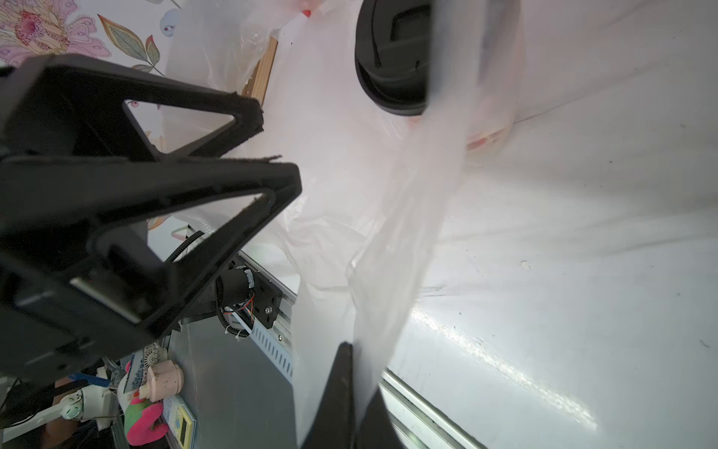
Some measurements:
Q1. Need depth of the spot at 641,63 from the camera. [millimeters] Digits only.
A1. 203

Q2. Need depth of the spot at 490,316 from the camera. [millimeters] Digits only.
A2. 256

Q3. Need depth of the spot at 615,106 from the camera. [millimeters] Digits only.
A3. 210

Q4. Need depth of the spot at 605,122 from the camera. [millimeters] Digits only.
A4. 214

Q5. Need depth of the spot at 576,346 from the camera. [millimeters] Digits only.
A5. 217

